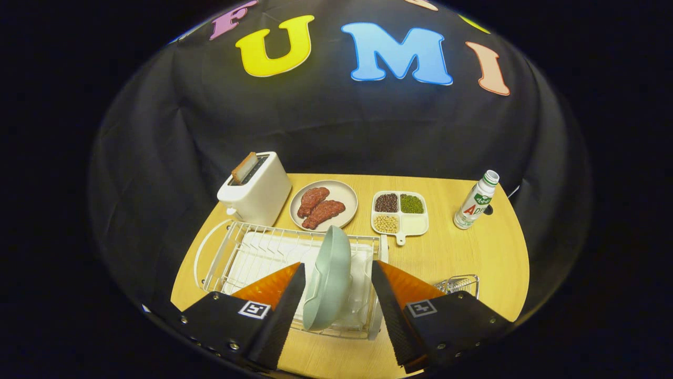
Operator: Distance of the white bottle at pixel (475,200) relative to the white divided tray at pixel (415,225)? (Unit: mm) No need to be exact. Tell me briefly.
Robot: Somewhere around 172 millimetres.
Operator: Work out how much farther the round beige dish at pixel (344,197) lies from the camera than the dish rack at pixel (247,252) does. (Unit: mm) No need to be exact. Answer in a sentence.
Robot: The round beige dish at pixel (344,197) is 127 millimetres farther back.
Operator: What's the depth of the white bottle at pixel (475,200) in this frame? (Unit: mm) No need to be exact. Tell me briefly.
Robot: Somewhere near 308 millimetres.
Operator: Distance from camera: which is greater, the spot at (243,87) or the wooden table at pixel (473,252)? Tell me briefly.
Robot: the spot at (243,87)
